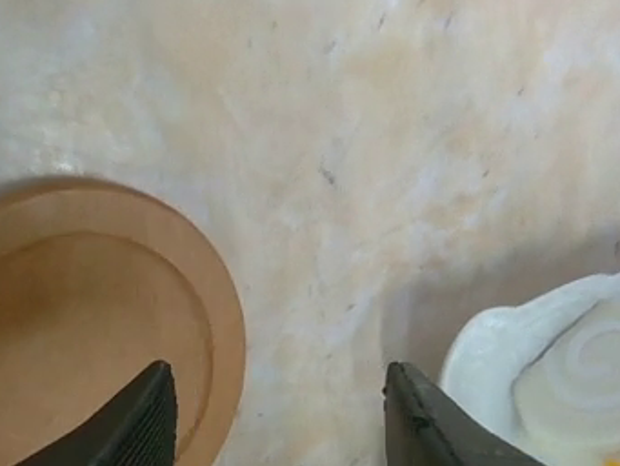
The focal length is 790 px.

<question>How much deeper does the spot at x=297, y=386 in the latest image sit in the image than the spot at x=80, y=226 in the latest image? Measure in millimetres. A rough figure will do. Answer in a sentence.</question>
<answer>The additional distance from the camera to the spot at x=297, y=386 in the latest image, beyond the spot at x=80, y=226 in the latest image, is 54 mm.</answer>
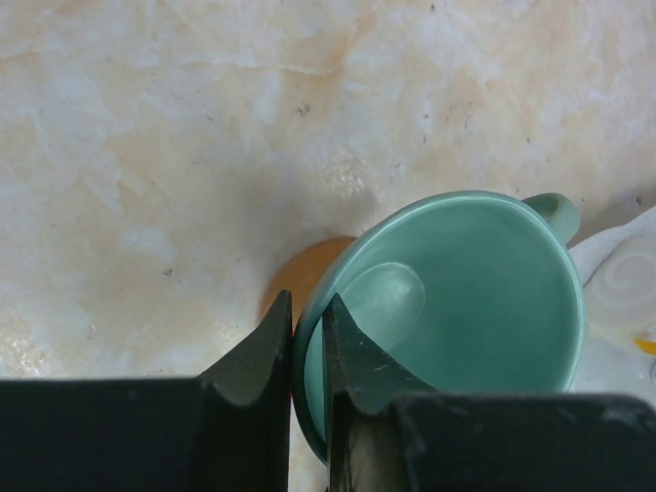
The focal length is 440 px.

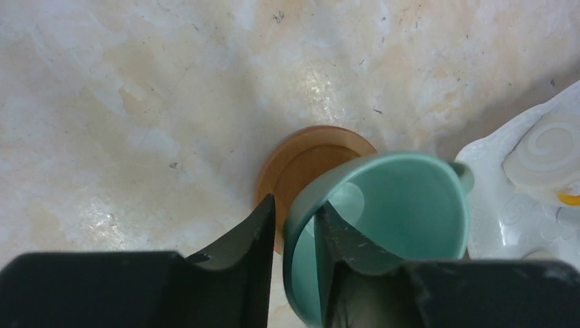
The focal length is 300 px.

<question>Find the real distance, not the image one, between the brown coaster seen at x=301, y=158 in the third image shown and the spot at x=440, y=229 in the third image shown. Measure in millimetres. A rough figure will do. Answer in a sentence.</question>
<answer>The distance of the brown coaster seen at x=301, y=158 in the third image shown from the spot at x=440, y=229 in the third image shown is about 83 mm.</answer>
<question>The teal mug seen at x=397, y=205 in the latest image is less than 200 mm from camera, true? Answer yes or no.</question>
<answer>Yes</answer>
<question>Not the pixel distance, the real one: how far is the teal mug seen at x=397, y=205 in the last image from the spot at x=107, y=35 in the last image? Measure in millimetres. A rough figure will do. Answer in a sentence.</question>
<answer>The Euclidean distance from the teal mug seen at x=397, y=205 in the last image to the spot at x=107, y=35 in the last image measures 172 mm.</answer>
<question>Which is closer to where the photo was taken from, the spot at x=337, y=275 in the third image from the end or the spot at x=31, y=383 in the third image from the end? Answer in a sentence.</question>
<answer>Comparing the spot at x=337, y=275 in the third image from the end with the spot at x=31, y=383 in the third image from the end, the nearer to the camera is the spot at x=31, y=383 in the third image from the end.</answer>
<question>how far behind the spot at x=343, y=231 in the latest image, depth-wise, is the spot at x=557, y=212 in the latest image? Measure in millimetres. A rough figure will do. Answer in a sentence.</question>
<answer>Relative to the spot at x=343, y=231 in the latest image, the spot at x=557, y=212 in the latest image is further back by 158 mm.</answer>
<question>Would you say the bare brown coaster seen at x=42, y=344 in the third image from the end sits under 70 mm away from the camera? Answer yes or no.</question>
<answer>No</answer>
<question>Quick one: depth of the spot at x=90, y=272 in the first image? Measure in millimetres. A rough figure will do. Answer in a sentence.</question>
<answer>Along the camera's viewing axis, the spot at x=90, y=272 in the first image is 169 mm out.</answer>
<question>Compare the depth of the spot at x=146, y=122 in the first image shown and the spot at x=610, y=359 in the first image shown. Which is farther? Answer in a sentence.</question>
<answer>Given the spot at x=146, y=122 in the first image shown and the spot at x=610, y=359 in the first image shown, the farther one from the lens is the spot at x=610, y=359 in the first image shown.</answer>
